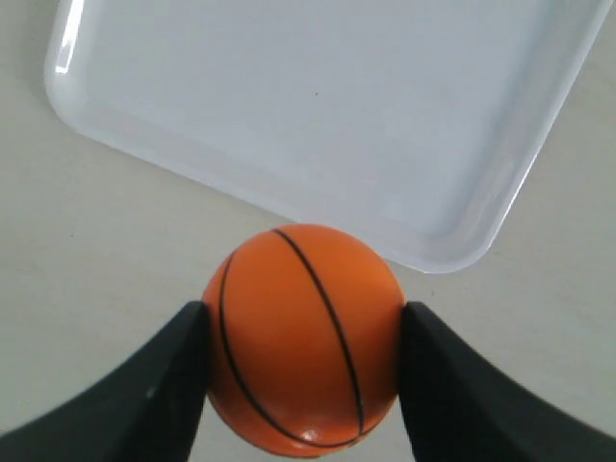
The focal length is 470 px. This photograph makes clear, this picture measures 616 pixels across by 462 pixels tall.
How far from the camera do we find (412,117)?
9.99 inches

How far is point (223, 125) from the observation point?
26.9cm

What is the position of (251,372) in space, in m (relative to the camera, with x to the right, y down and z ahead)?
(-0.012, 0.035, 0.103)

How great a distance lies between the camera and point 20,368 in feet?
1.055

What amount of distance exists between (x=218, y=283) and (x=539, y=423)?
7.4 centimetres

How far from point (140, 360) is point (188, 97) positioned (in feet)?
0.676

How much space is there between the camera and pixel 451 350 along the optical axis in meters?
0.093

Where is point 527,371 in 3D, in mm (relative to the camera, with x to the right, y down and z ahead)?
(126, 91, 273)

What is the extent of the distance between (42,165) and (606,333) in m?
0.340

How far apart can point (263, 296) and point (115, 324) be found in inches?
9.21

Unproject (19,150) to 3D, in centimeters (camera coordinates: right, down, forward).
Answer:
(-17.4, -3.7, 29.0)

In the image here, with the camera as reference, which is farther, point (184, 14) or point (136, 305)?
point (136, 305)

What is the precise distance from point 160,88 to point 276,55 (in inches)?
2.72

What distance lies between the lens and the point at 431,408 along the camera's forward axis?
0.304 ft

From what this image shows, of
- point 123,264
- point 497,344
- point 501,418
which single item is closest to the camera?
point 501,418

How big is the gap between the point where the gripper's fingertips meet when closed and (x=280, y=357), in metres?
0.019

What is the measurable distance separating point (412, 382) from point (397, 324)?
1.4 centimetres

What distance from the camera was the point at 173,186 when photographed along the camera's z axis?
28.1cm

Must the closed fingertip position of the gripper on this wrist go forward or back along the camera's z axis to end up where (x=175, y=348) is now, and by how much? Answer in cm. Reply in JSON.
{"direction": "back", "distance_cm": 2.9}

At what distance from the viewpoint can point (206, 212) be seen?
0.924 ft

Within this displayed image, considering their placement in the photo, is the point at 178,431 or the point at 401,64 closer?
the point at 178,431

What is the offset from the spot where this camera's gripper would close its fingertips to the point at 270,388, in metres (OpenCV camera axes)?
(-0.007, 0.006, -0.019)

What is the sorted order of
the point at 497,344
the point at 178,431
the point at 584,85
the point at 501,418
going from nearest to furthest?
the point at 501,418, the point at 178,431, the point at 584,85, the point at 497,344

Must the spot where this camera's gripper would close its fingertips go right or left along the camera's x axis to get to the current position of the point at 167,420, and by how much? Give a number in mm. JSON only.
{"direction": "left", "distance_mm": 24}

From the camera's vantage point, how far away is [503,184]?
25.2 cm

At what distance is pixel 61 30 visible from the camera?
264mm
